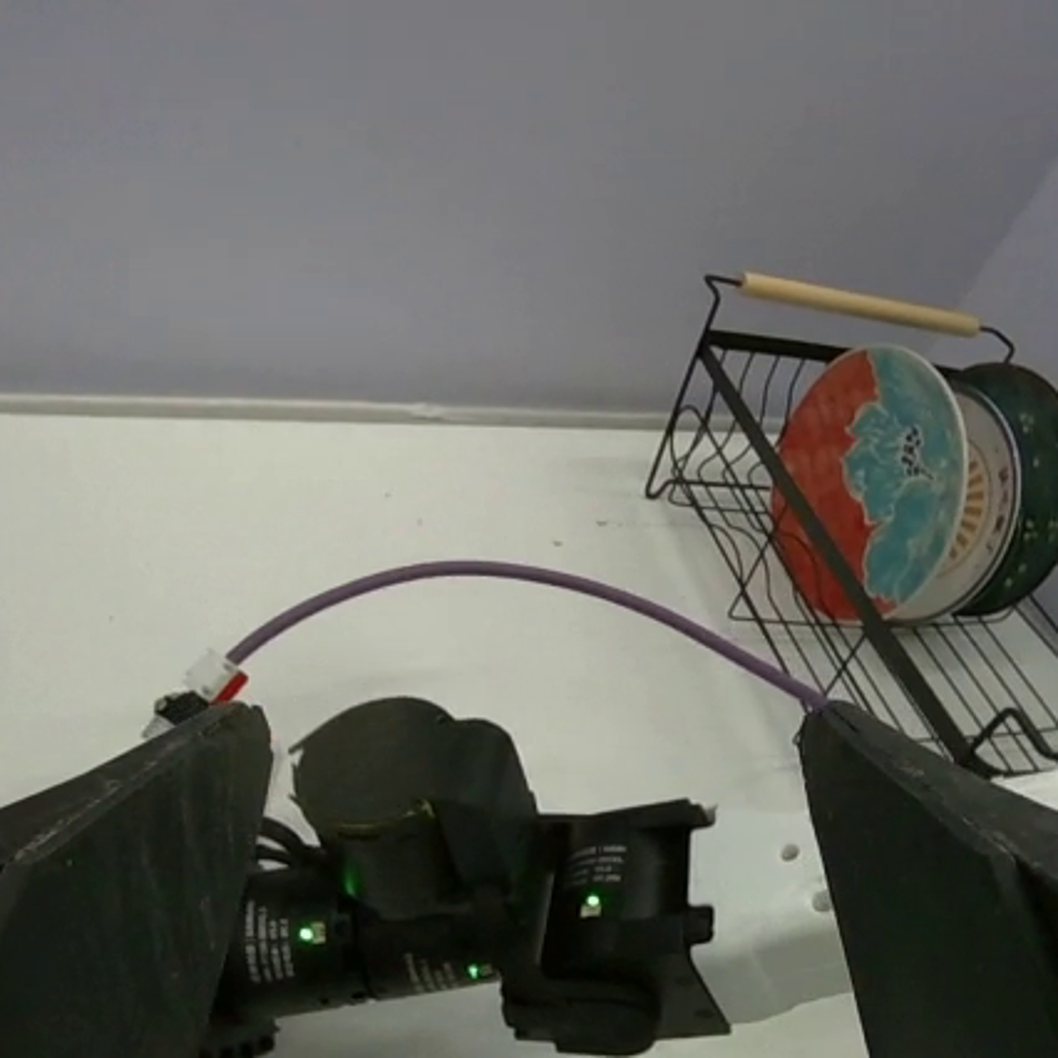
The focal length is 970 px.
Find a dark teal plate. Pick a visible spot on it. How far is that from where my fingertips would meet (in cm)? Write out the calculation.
Where the fingertips would meet: at (534, 716), depth ≈ 14.9 cm
Dark teal plate: at (1044, 470), depth ≈ 68.2 cm
Forward = object depth - fingertip depth = 68.2 - 14.9 = 53.3 cm
Right of the fingertips ≈ 33.8 cm
Down from the fingertips ≈ -11.5 cm
Straight-line distance = √(forward² + right² + down²) = √(53.3² + 33.8² + (-11.5)²) = 64.2 cm
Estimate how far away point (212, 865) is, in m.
0.13
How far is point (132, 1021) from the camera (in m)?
0.10
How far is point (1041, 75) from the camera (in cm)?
85.0
